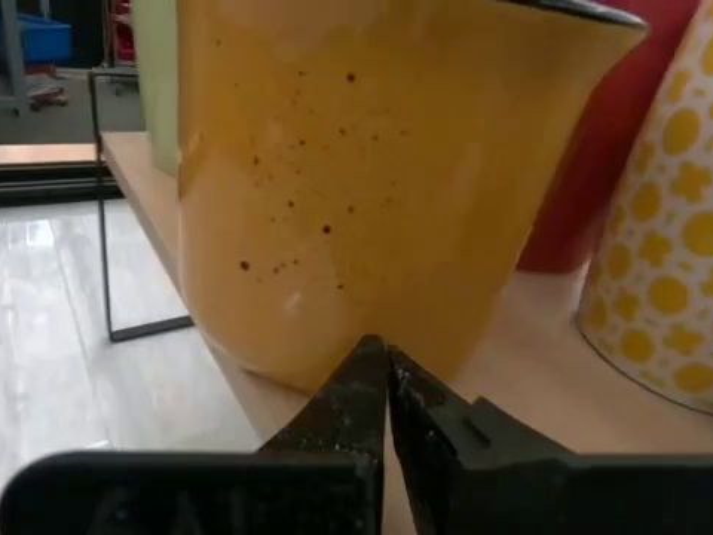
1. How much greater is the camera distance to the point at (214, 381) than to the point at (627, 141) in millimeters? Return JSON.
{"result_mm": 146}
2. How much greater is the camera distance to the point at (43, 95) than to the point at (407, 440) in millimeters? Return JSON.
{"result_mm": 2670}
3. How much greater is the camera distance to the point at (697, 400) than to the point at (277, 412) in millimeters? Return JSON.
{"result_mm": 24}
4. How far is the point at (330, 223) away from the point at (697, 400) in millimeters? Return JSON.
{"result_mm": 126}
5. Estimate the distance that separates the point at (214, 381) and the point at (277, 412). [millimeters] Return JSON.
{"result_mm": 213}
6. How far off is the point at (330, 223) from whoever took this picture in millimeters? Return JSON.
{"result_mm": 98}
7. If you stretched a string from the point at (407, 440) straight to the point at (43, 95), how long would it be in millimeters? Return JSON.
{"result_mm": 3427}
